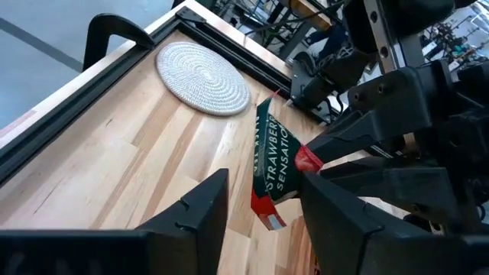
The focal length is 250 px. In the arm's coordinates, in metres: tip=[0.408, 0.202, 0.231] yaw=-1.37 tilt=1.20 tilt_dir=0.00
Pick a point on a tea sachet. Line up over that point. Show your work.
Tea sachet: at (273, 162)
Spot straight below the gripper: (269, 182)
Error right in the picture ≈ -0.006 m
Error up in the picture ≈ 0.000 m
Picture right, in the arm's axes = (cos(yaw), sin(yaw)) = (cos(-1.37), sin(-1.37)) = (0.199, -0.980)
Picture up, in the arm's axes = (-sin(yaw), cos(yaw)) = (0.980, 0.199)
Move = error right × picture right + error up × picture up = -0.006 × (0.199, -0.980) + 0.000 × (0.980, 0.199) = (-0.001, 0.006) m
Goal = tip + move = (0.408, 0.202) + (-0.001, 0.006) = (0.407, 0.208) m
Distance to move = √((-0.001)² + 0.006²) = 0.006 m
Lined up before the move (within 0.02 m)? 0.006 < 0.02, so yes
